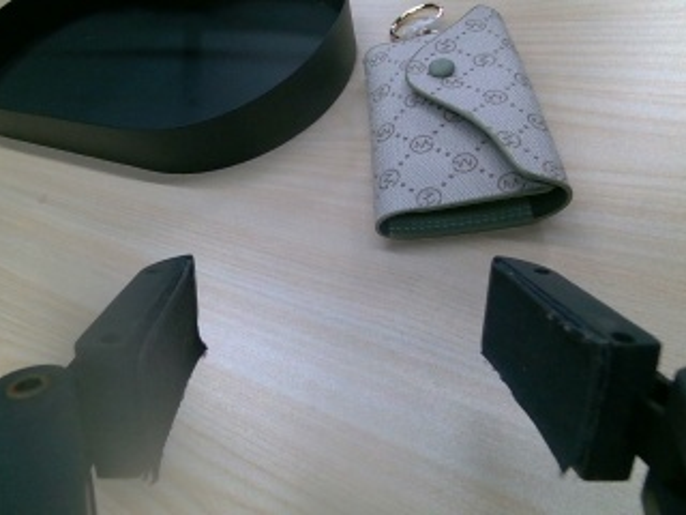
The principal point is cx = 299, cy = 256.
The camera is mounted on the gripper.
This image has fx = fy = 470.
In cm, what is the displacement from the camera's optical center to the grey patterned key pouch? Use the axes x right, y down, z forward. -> (5.9, -2.9, 16.1)
